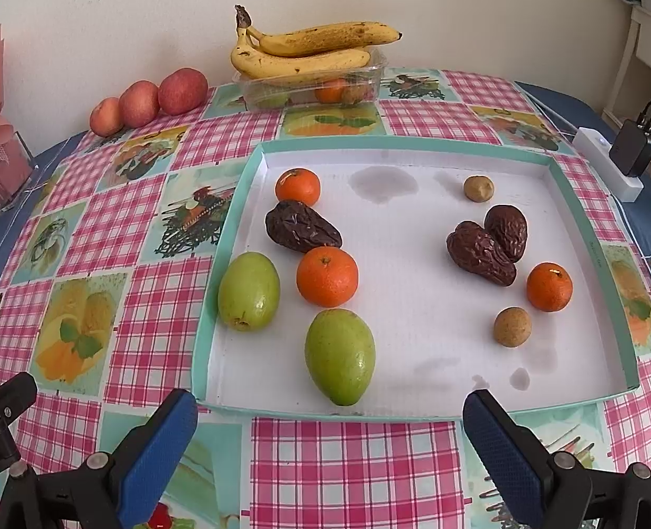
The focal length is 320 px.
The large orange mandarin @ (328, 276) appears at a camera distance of 7.3 inches.
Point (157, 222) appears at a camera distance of 10.9 inches.
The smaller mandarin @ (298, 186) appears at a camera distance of 9.3 inches.
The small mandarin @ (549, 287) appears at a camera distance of 6.8 inches.
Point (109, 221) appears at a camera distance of 11.4 inches.
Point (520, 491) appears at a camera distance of 2.1 inches.
